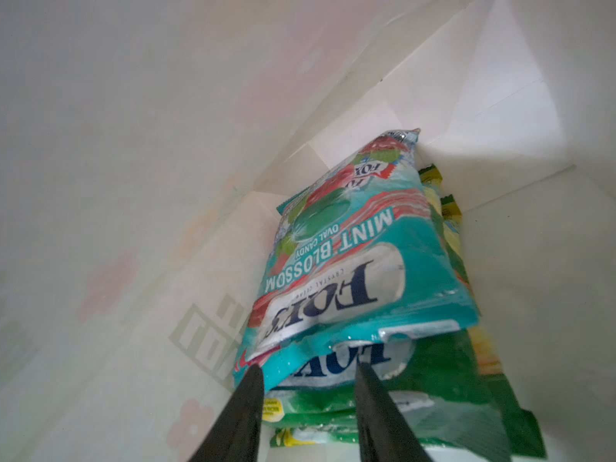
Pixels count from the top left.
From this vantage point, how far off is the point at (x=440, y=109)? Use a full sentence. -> The point at (x=440, y=109) has a depth from the camera of 17.2 cm.
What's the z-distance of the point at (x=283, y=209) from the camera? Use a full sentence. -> The depth at the point at (x=283, y=209) is 24.6 cm.
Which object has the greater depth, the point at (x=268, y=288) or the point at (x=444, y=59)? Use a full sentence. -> Checking the point at (x=268, y=288) against the point at (x=444, y=59), the farther from the camera turns out to be the point at (x=268, y=288).
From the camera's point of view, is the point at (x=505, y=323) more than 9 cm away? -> yep
